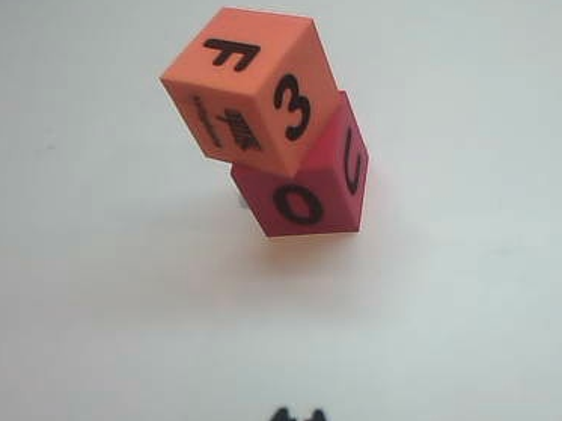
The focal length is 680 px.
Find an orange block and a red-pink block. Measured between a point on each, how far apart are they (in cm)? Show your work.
Orange block: pixel (252, 86), depth ≈ 27.4 cm
Red-pink block: pixel (315, 202), depth ≈ 32.7 cm
Gap across the image ≈ 5.3 cm
Depth gap = 32.7 − 27.4 = 5.3 cm
Distance = √(gap across the image² + depth gap²) = √(5.3² + 5.3²) = 7.5 cm
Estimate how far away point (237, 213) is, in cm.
36.9
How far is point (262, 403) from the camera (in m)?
0.29
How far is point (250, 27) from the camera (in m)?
0.30
